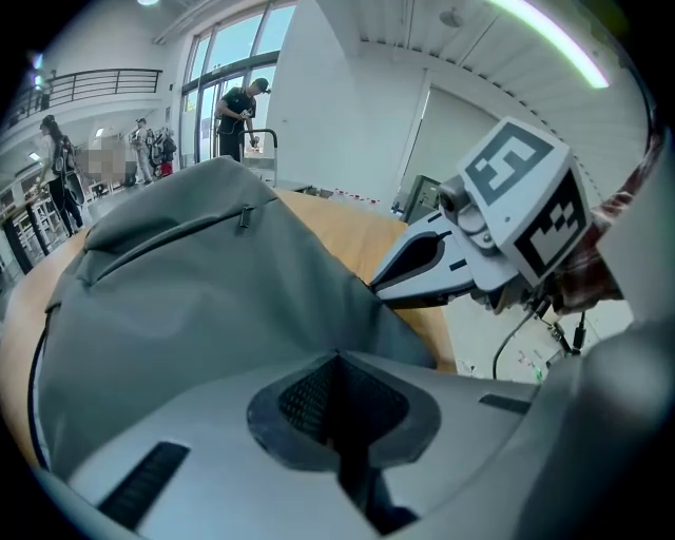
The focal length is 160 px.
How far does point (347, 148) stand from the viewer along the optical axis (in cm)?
200.1

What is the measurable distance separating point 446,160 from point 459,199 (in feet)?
9.49

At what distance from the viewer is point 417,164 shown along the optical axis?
6.558ft

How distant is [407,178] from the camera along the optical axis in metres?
2.16

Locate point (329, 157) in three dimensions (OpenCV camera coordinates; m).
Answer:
(-0.089, -1.767, 2.136)

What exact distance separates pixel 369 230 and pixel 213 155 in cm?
456.2

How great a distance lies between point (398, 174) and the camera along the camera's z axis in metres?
2.06

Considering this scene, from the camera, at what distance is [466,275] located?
0.10m

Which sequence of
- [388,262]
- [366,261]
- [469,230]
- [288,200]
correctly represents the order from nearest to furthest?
[469,230]
[388,262]
[366,261]
[288,200]

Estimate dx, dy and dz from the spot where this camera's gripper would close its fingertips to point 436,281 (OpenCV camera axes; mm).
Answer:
(73, -46, 6)

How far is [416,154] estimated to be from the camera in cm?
192.3

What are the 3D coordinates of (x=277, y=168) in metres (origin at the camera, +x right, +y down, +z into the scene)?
(-0.991, -1.805, 2.379)

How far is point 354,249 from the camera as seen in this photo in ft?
1.14

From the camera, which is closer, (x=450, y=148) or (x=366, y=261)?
(x=366, y=261)

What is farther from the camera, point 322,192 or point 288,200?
point 322,192

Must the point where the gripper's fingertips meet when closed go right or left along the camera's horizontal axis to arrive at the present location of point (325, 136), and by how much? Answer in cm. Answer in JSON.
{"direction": "left", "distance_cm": 15.7}

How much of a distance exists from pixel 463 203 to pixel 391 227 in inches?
16.95

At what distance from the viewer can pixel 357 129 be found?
1.81m

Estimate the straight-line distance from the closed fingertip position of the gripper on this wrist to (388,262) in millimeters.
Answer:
95

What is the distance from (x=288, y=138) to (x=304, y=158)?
1.444 feet

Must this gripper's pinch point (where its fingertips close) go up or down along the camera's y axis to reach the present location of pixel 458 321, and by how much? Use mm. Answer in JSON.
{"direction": "down", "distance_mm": 472}

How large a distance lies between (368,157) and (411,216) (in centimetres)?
109.9

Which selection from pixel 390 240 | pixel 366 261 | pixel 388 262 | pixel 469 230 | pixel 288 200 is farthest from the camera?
pixel 288 200

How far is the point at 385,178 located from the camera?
7.015 feet

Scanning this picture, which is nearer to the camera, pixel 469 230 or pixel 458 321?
pixel 469 230

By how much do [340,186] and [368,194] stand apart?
18.64 inches

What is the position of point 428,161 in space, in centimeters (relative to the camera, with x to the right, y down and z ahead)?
(142.1, -168.9, 193.6)
